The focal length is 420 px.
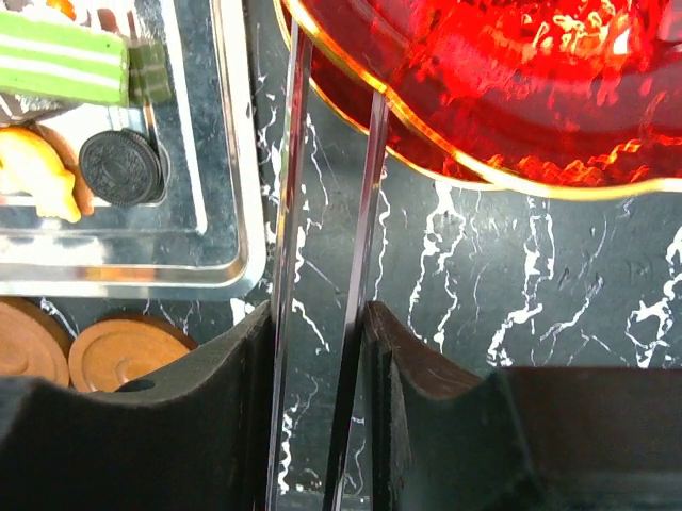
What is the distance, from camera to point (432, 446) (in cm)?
5.5

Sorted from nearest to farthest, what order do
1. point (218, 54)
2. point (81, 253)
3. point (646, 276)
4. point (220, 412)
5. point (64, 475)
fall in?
point (64, 475)
point (220, 412)
point (218, 54)
point (646, 276)
point (81, 253)

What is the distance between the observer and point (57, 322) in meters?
0.316

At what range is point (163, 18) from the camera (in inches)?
8.84

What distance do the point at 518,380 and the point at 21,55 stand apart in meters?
0.254

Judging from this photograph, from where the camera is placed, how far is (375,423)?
9.4 cm

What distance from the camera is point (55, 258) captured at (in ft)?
0.956

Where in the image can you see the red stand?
(512, 86)

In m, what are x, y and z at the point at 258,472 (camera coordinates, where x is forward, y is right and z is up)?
(0.102, -0.020, -0.052)

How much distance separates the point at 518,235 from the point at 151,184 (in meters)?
0.227

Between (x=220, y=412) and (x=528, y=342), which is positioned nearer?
(x=220, y=412)

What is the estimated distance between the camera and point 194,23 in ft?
0.736

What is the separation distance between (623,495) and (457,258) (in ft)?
0.812

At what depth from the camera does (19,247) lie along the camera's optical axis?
0.290 m

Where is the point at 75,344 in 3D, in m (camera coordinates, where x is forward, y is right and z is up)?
(0.309, -0.199, -0.063)

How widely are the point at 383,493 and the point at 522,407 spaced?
0.222 feet

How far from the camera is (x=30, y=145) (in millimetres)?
243

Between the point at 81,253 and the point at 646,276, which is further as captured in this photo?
the point at 81,253
